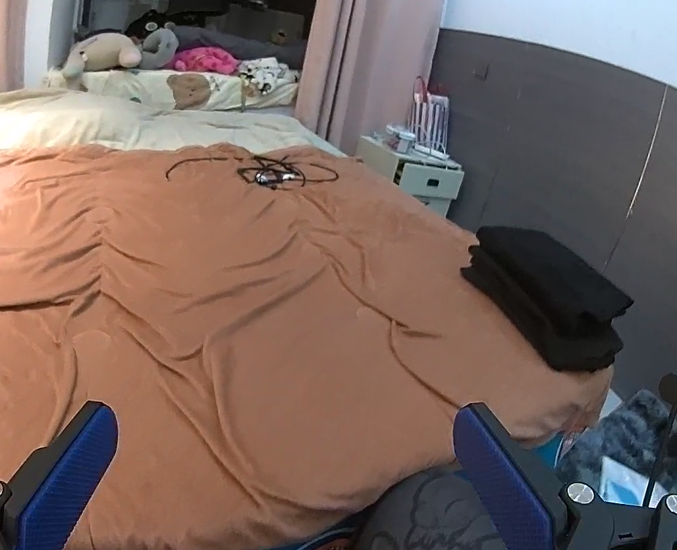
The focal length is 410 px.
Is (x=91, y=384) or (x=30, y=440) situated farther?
(x=91, y=384)

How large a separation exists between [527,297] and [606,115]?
4.001 feet

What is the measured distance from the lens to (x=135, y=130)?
3.624 ft

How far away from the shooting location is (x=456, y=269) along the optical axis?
0.812m

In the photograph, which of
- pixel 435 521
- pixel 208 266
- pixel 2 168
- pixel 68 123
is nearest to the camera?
pixel 435 521

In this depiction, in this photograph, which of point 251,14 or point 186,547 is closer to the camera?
point 186,547

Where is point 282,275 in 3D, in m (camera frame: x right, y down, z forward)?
(-0.087, 0.000, 0.621)

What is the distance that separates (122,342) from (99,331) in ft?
0.115

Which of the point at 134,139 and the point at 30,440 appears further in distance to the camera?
the point at 134,139

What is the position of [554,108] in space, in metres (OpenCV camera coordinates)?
(0.980, -0.727, 1.507)

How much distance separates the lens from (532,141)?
1.636 metres

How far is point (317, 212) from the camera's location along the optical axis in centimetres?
87.5

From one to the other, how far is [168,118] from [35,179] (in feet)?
2.517

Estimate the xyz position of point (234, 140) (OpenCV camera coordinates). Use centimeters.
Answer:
(-34.7, -46.6, 131.1)

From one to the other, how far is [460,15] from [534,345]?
202.6cm

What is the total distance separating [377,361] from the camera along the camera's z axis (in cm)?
50.0

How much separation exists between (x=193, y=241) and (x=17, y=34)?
4.774 ft

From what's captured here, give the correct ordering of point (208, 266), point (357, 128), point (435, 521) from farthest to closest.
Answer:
point (357, 128) > point (208, 266) > point (435, 521)

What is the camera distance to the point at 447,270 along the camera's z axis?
794 mm

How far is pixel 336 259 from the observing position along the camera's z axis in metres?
0.717

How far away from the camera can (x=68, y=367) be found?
1.148ft

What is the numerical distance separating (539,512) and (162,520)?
0.302m

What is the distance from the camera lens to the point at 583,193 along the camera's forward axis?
1.434m
